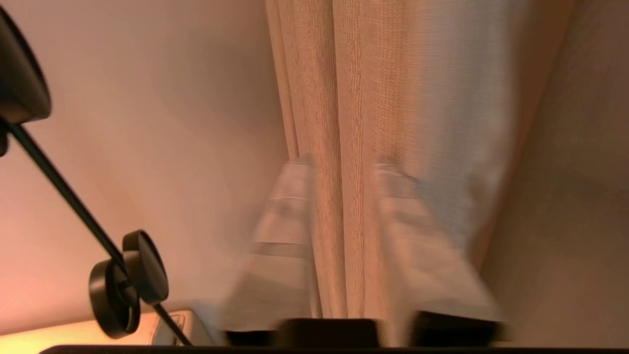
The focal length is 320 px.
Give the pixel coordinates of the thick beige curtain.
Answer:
(354, 89)

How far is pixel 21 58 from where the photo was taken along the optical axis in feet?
0.947

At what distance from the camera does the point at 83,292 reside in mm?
764

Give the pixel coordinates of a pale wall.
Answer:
(147, 122)
